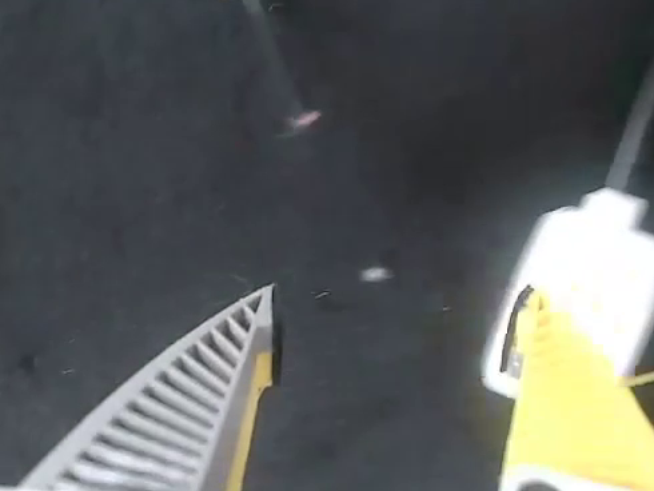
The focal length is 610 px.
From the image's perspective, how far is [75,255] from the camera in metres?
0.20

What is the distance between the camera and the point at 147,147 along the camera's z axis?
18.9 centimetres

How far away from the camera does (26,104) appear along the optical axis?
197mm

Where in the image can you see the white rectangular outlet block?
(593, 287)

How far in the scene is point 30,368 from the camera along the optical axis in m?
0.21

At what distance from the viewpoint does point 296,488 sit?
0.19 m

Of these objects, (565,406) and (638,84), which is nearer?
(565,406)

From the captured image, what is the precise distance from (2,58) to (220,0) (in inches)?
3.03

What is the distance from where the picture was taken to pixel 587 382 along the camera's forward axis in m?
0.10

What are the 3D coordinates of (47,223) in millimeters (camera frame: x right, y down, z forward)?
(-91, -7, 200)

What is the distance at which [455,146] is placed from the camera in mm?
168

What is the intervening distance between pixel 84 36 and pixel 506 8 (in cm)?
12.7

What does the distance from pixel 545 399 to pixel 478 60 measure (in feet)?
0.34

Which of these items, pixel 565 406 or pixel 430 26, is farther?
pixel 430 26

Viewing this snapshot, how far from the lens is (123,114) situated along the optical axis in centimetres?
18.9

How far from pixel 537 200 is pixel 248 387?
0.10 metres

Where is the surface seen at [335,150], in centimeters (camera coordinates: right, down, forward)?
(0.3, -2.8, 17.5)

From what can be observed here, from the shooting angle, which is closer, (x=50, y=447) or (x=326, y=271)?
(x=326, y=271)
